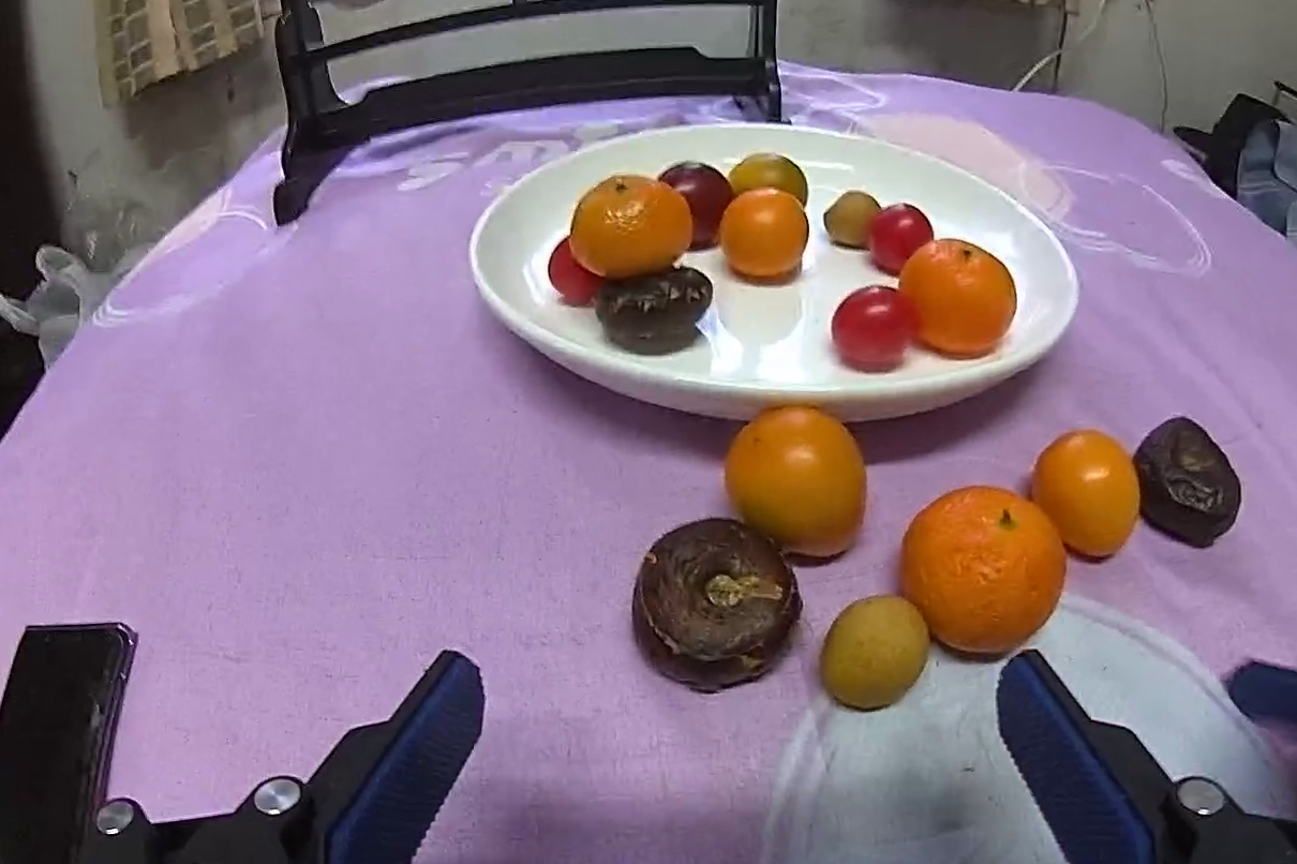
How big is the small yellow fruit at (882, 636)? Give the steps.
True size ≈ 2.9 cm
Edge pixels: (847, 706), (902, 597)
Size in the image = sqrt((902 - 847)^2 + (706 - 597)^2) = 122 px
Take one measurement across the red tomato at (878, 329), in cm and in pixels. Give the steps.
True size ≈ 2.8 cm
Edge pixels: (831, 329), (912, 329)
Size in the image = 912 - 831 = 81 px
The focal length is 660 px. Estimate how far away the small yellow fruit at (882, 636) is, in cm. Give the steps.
Depth = focal length * true size / size in the image = 660 * 2.9 / 122 = 15.7 cm
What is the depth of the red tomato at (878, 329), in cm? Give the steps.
Depth = focal length * true size / size in the image = 660 * 2.8 / 81 = 22.8 cm
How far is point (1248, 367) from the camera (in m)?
0.263
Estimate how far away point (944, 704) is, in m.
0.155
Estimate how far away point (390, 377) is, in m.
0.230
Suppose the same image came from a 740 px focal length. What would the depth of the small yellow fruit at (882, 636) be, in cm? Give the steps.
Depth = focal length * true size / size in the image = 740 * 2.9 / 122 = 17.6 cm
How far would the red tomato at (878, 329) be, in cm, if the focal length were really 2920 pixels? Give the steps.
Depth = focal length * true size / size in the image = 2920 * 2.8 / 81 = 100.9 cm
